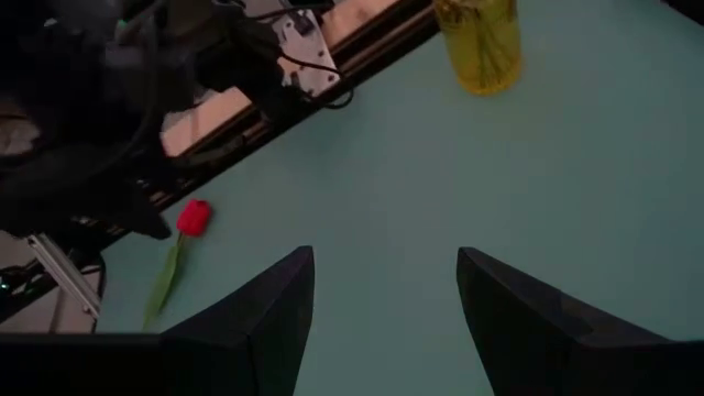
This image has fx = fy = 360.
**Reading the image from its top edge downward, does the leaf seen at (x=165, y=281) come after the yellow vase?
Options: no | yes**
yes

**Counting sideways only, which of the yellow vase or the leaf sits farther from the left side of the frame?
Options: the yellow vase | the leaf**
the yellow vase

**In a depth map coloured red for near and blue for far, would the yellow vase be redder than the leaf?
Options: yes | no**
yes

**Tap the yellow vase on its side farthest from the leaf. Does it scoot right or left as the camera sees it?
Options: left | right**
left

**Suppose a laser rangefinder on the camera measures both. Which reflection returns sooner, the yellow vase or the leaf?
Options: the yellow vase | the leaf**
the yellow vase

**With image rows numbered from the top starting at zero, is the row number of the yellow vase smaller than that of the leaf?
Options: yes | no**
yes

